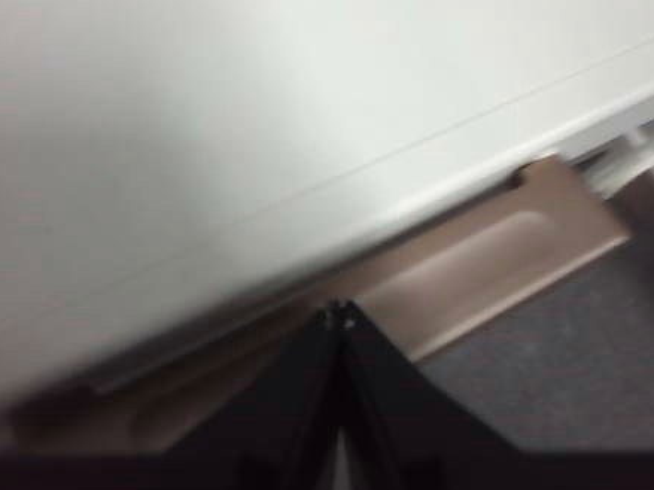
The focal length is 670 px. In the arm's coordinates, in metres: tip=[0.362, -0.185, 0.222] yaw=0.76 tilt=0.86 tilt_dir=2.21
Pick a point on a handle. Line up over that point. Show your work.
Handle: at (492, 270)
Going straight down, the gripper lands at: (341, 357)
Error right in the image ≈ 0.036 m
Error up in the image ≈ 0.024 m
Image right, in the arm's axes = (cos(yaw), sin(yaw)) = (cos(0.76), sin(0.76)) = (0.725, 0.689)
Image up, in the arm's axes = (-sin(yaw), cos(yaw)) = (-0.689, 0.725)
Move = error right × image right + error up × image up = 0.036 × (0.725, 0.689) + 0.024 × (-0.689, 0.725) = (0.010, 0.042) m
Goal = tip + move = (0.362, -0.185) + (0.010, 0.042) = (0.372, -0.143) m
Length of the move = √(0.010² + 0.042²) = 0.043 m
Lined up before moving (within 0.02 m)? 0.043 ≥ 0.02, so no
